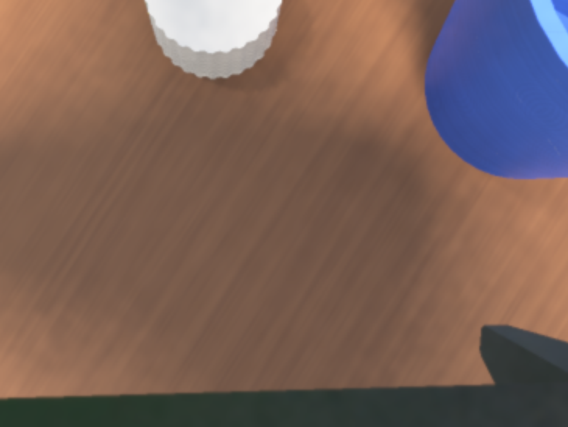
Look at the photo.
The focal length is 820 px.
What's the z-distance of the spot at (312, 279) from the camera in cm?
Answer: 23.4 centimetres
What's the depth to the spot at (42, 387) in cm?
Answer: 22.6 centimetres
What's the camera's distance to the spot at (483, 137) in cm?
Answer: 20.2 centimetres
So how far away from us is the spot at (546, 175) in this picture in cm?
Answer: 20.8 centimetres
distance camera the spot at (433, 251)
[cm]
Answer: 23.7 centimetres
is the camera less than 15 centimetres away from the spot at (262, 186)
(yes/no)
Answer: No
